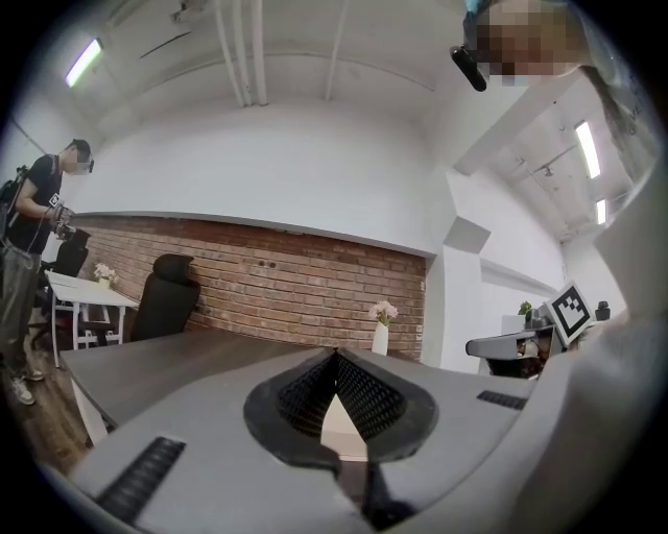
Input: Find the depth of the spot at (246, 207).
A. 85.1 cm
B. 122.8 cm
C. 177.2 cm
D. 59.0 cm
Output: A
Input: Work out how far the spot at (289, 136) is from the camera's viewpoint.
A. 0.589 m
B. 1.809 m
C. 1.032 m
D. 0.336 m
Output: C
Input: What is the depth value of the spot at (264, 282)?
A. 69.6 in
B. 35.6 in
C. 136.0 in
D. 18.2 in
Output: B
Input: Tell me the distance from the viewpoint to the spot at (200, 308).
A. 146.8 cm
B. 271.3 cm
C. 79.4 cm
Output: C
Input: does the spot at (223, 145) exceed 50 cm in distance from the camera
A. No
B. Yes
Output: B
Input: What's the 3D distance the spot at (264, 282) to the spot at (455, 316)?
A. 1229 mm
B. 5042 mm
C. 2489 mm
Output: A
